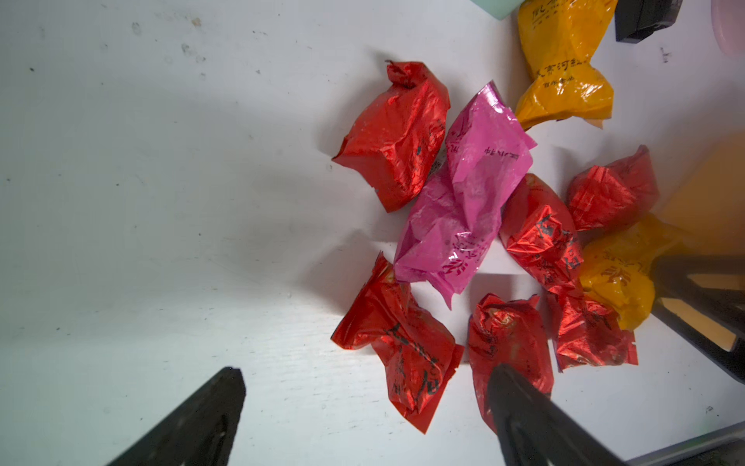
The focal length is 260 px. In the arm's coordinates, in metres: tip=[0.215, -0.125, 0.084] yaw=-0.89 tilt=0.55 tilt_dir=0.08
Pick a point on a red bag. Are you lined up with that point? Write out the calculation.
Red bag: pixel (391, 143)
Going straight down, the gripper lands at: (343, 332)
Gap right in the image: about 0.026 m
Gap up in the image: about 0.093 m
Image right, in the arm's axes = (cos(yaw), sin(yaw)) = (cos(-0.89), sin(-0.89)) = (0.629, -0.777)
Image up, in the arm's axes = (-sin(yaw), cos(yaw)) = (0.777, 0.629)
Move = gap right * image right + gap up * image up = 0.026 * (0.629, -0.777) + 0.093 * (0.777, 0.629) = (0.089, 0.038) m
New position = tip + move = (0.215, -0.125) + (0.089, 0.038) = (0.304, -0.087) m
Length of the move = sqrt(0.089^2 + 0.038^2) = 0.097 m
Lined up (within 0.02 m)? 0.097 >= 0.02, so no
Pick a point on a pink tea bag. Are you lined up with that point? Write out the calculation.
Pink tea bag: pixel (454, 222)
Going straight down, the gripper lands at: (343, 332)
Gap right in the image: about 0.061 m
Gap up in the image: about 0.053 m
Image right, in the arm's axes = (cos(yaw), sin(yaw)) = (cos(-0.89), sin(-0.89)) = (0.629, -0.777)
Image up, in the arm's axes = (-sin(yaw), cos(yaw)) = (0.777, 0.629)
Move = gap right * image right + gap up * image up = 0.061 * (0.629, -0.777) + 0.053 * (0.777, 0.629) = (0.080, -0.014) m
New position = tip + move = (0.215, -0.125) + (0.080, -0.014) = (0.295, -0.139) m
Length of the move = sqrt(0.080^2 + (-0.014)^2) = 0.081 m
Lined up (within 0.02 m)? 0.081 >= 0.02, so no
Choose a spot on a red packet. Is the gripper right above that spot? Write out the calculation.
Red packet: pixel (508, 338)
Going straight down, the gripper lands at: (343, 332)
Gap right in the image: about 0.116 m
Gap up in the image: about -0.021 m
Image right, in the arm's axes = (cos(yaw), sin(yaw)) = (cos(-0.89), sin(-0.89)) = (0.629, -0.777)
Image up, in the arm's axes = (-sin(yaw), cos(yaw)) = (0.777, 0.629)
Move = gap right * image right + gap up * image up = 0.116 * (0.629, -0.777) + (-0.021) * (0.777, 0.629) = (0.057, -0.103) m
New position = tip + move = (0.215, -0.125) + (0.057, -0.103) = (0.272, -0.228) m
Length of the move = sqrt(0.057^2 + (-0.103)^2) = 0.118 m
Lined up (within 0.02 m)? 0.118 >= 0.02, so no
